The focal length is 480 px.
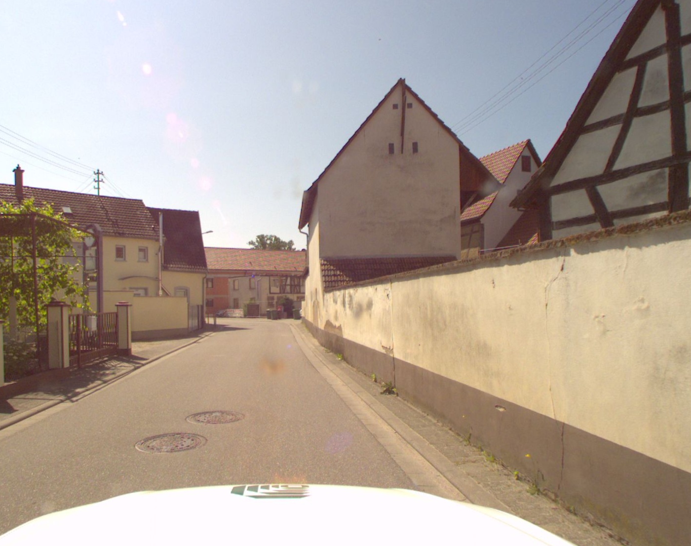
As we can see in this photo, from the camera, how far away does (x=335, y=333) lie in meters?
14.1

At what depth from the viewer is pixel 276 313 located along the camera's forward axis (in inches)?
1955

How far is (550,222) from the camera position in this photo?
10262 mm

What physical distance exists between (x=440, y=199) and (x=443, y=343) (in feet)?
42.2

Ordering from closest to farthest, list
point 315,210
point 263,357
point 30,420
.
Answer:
point 30,420
point 263,357
point 315,210

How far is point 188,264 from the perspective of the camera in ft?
103

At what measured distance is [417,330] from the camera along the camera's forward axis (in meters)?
6.82

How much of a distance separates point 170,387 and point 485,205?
24.7 m

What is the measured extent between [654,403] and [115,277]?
29.2 meters

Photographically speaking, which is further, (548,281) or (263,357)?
(263,357)

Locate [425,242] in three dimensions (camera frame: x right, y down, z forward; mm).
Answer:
(2680, -1026, 18019)

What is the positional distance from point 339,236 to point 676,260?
49.6ft

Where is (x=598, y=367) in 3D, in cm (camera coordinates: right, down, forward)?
(155, 60, 332)

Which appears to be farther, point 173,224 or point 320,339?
point 173,224

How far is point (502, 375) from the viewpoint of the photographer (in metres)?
4.51

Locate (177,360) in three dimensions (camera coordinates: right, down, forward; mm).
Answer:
(-5156, 2607, 13767)

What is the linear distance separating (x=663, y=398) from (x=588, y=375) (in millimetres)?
608

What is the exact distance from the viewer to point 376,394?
7.90 meters

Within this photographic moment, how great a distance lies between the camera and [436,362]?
614 cm

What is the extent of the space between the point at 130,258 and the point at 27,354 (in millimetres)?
20823

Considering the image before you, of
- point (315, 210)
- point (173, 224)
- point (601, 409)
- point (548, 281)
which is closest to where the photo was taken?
point (601, 409)

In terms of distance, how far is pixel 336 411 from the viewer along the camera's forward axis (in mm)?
6858

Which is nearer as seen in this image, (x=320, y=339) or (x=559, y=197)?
(x=559, y=197)
